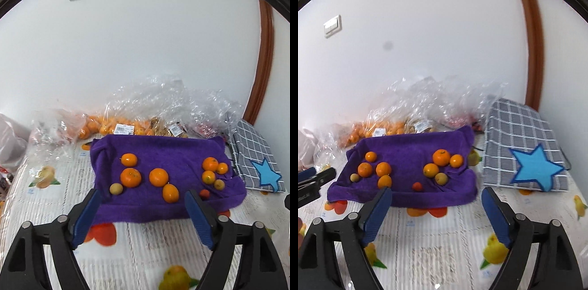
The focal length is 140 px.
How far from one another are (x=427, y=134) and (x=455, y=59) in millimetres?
310

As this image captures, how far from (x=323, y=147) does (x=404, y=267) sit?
1.558 ft

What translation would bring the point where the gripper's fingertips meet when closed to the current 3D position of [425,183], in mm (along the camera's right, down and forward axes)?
(-34, 43, 173)

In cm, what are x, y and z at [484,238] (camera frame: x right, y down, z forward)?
(7.6, 16.4, 19.5)

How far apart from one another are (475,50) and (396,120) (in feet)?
1.32

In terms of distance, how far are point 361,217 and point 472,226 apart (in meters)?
0.21

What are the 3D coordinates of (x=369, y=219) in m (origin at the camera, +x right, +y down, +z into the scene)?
(-0.045, 0.046, 0.067)

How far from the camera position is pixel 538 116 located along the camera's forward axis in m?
0.40

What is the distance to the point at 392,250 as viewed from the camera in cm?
18.2

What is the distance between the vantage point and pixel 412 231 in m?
0.21

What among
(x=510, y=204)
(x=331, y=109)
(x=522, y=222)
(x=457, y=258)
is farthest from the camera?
(x=331, y=109)

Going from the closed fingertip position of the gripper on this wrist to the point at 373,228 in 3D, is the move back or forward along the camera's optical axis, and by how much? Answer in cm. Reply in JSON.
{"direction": "back", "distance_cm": 5.9}

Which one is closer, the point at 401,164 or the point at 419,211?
the point at 419,211

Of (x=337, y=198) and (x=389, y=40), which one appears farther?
(x=389, y=40)

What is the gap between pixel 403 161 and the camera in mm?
362

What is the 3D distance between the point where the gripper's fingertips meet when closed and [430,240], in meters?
0.15

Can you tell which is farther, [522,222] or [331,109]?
[331,109]

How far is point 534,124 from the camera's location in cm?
37.1

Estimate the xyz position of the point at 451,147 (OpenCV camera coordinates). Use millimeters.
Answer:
(23, 7, 386)

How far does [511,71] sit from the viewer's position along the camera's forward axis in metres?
0.48

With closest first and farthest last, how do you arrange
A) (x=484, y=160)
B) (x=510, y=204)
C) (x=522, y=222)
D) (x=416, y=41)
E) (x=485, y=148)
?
(x=522, y=222) → (x=510, y=204) → (x=484, y=160) → (x=485, y=148) → (x=416, y=41)

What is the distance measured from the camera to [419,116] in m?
0.45

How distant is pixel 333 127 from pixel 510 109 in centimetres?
64.1

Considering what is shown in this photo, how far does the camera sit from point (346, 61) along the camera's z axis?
376 mm

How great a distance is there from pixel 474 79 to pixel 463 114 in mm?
196

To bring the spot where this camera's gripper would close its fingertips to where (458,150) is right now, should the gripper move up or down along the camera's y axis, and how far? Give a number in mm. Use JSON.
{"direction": "up", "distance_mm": 28}

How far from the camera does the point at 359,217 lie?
0.07 meters
